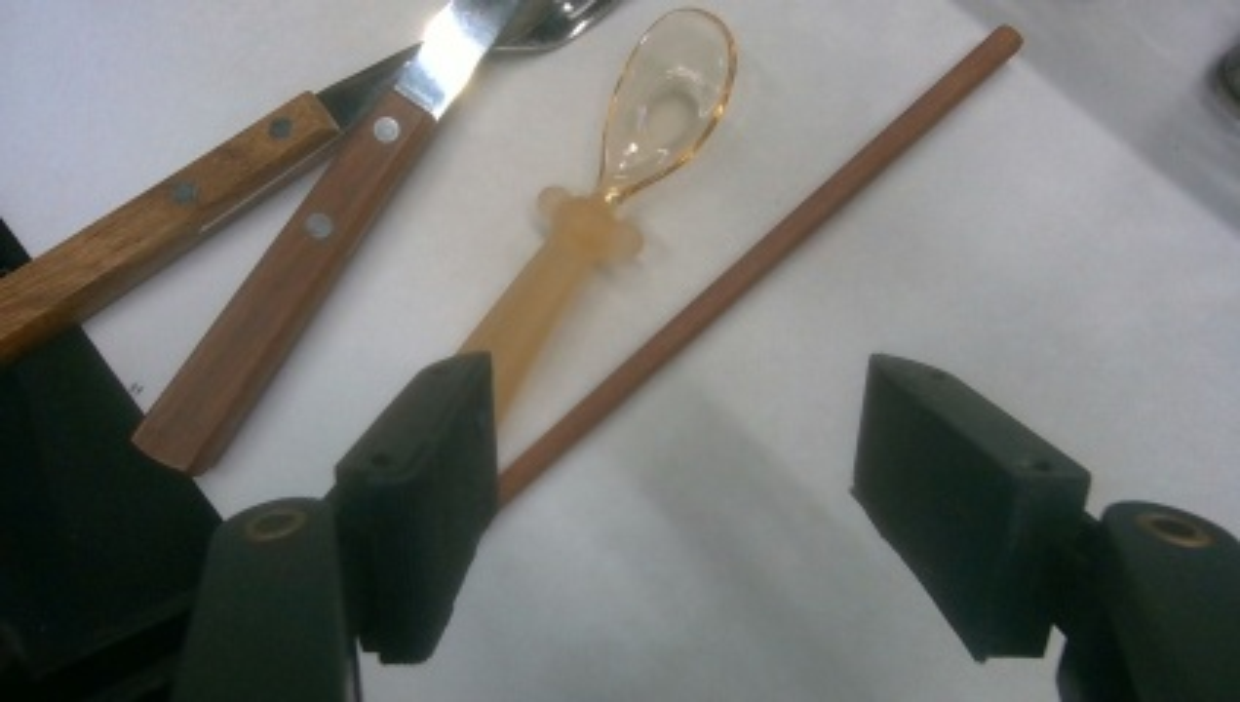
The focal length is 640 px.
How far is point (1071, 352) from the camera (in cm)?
14.5
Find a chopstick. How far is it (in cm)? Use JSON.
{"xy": [995, 51], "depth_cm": 15.9}
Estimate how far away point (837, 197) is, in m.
0.153
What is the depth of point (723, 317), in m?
0.149
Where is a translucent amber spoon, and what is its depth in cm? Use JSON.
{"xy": [674, 86], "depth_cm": 16.1}
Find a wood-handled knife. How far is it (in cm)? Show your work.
Position in the image: (200, 410)
Opposite edges: (302, 207), (356, 243)
Size in pixels = √((356 − 302)² + (243 − 207)²) = 65 px
True size ≈ 1.4 cm
Distance from the camera = focal length × true size ÷ size in pixels = 640 × 1.4 ÷ 65 = 13.8 cm
